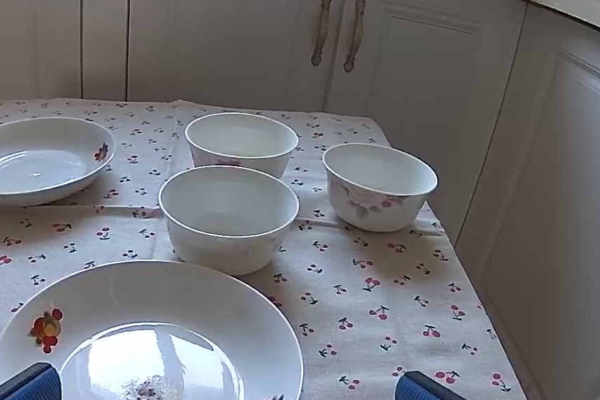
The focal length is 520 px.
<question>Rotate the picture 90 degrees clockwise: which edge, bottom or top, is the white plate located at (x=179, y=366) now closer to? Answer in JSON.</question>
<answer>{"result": "top"}</answer>
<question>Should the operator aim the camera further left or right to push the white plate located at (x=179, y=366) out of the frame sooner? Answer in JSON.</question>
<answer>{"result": "right"}</answer>
